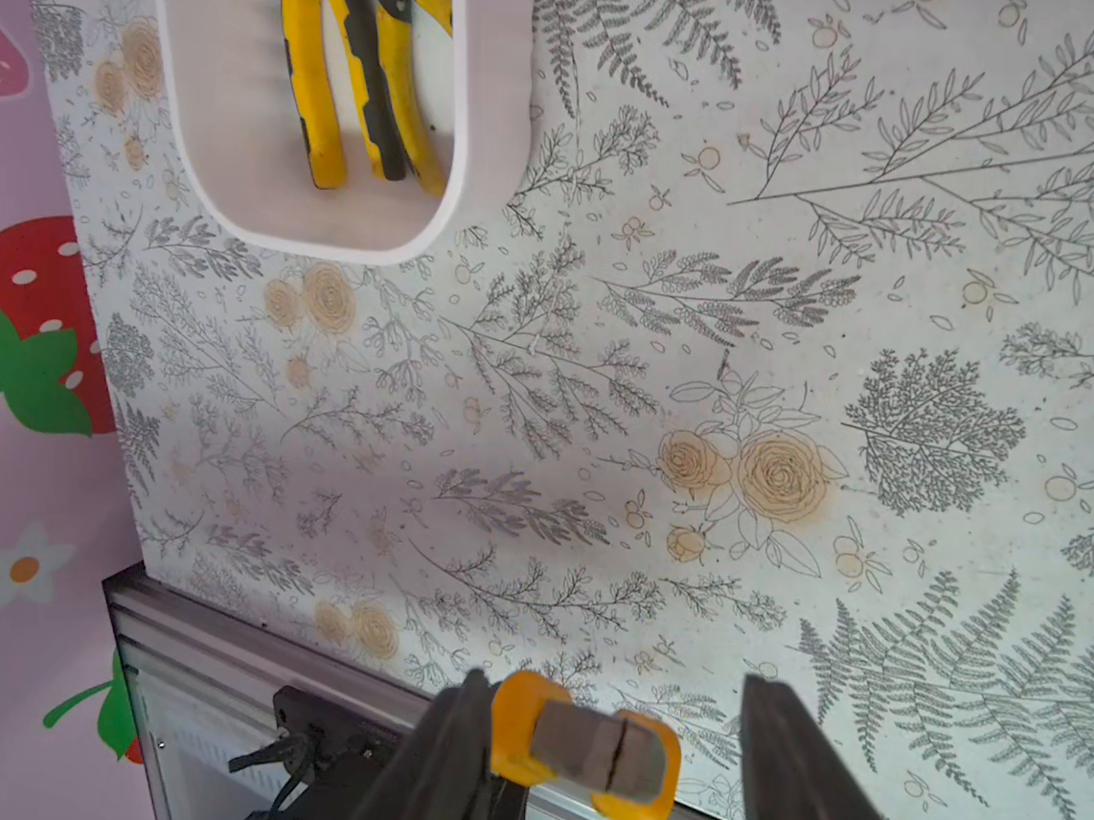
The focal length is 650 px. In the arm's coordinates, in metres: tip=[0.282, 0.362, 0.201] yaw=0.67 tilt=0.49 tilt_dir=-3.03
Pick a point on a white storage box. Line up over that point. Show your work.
White storage box: pixel (234, 154)
Spot straight below the gripper: (627, 698)
Error right in the image: about -0.262 m
Error up in the image: about 0.095 m
Image right, in the arm's axes = (cos(yaw), sin(yaw)) = (cos(0.67), sin(0.67)) = (0.784, 0.621)
Image up, in the arm's axes = (-sin(yaw), cos(yaw)) = (-0.621, 0.784)
Move = error right * image right + error up * image up = -0.262 * (0.784, 0.621) + 0.095 * (-0.621, 0.784) = (-0.264, -0.088) m
Goal = tip + move = (0.282, 0.362) + (-0.264, -0.088) = (0.018, 0.274) m
Length of the move = sqrt((-0.264)^2 + (-0.088)^2) = 0.278 m
Already lined up (within 0.02 m)? 0.278 >= 0.02, so no
